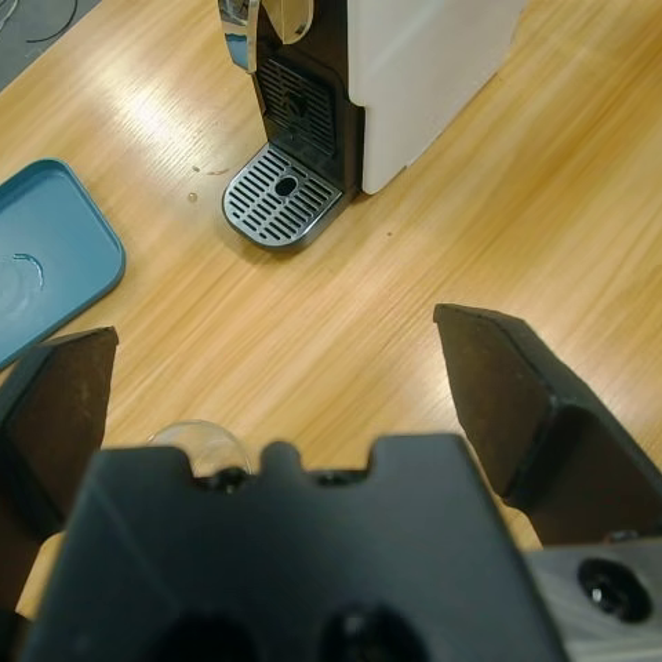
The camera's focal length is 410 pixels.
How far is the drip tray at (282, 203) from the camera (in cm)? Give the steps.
Physical size ≈ 8.5 cm
Edges: (237, 174), (319, 231)
Size in the image = √((319 - 237)² + (231 - 174)²) = 100 px
Depth = focal length · physical size / size in the image = 410 · 8.5 / 100 = 34.9 cm
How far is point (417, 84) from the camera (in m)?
0.270
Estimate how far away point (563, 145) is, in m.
0.329
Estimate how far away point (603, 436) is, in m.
0.069
